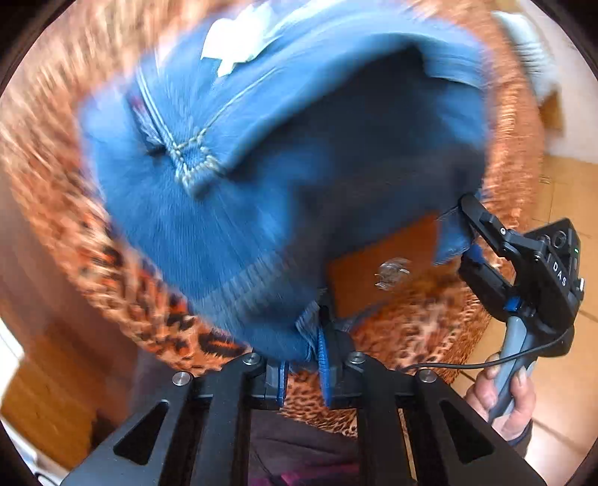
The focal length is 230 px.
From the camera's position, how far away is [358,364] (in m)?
0.070

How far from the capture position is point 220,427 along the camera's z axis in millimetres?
43

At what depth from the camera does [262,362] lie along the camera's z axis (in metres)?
0.075

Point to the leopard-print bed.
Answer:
(429, 329)

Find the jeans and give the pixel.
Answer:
[224, 209]

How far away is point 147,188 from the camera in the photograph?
0.064 metres

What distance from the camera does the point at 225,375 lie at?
0.211ft

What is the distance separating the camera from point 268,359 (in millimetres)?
78

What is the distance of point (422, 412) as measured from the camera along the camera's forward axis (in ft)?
0.159

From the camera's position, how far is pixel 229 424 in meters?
0.044
